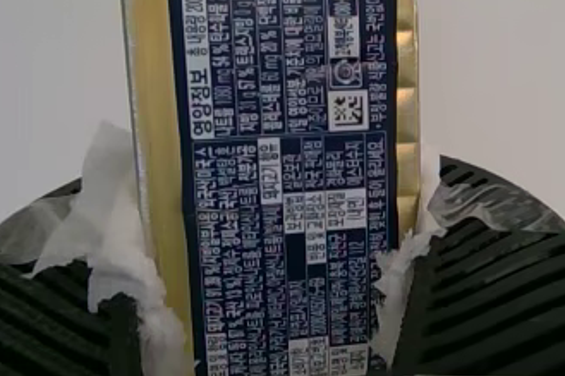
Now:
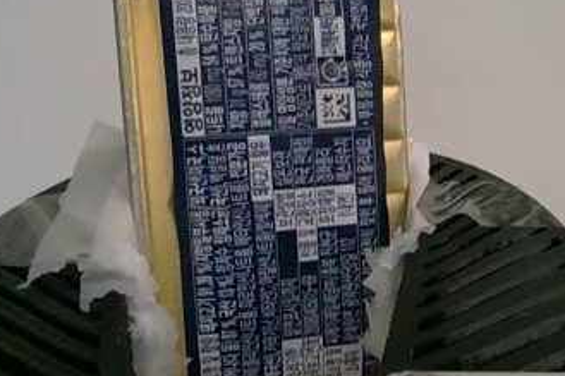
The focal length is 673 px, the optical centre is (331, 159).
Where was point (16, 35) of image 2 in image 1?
hidden
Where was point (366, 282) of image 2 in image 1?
moved
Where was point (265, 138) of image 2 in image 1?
moved
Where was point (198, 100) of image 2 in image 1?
moved
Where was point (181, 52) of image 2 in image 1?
moved
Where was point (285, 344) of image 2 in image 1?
moved
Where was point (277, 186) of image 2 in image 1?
moved
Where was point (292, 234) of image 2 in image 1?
moved
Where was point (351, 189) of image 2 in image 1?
moved
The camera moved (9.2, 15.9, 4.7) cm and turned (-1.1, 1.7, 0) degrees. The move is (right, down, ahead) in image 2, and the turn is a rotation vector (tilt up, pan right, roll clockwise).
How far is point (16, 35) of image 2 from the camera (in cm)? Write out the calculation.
In image 1: hidden, so can't triangulate
Estimated depth ≈ 46.8 cm
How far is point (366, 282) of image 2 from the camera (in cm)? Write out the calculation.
In image 1: it moved, so can't triangulate
Estimated depth ≈ 11.0 cm
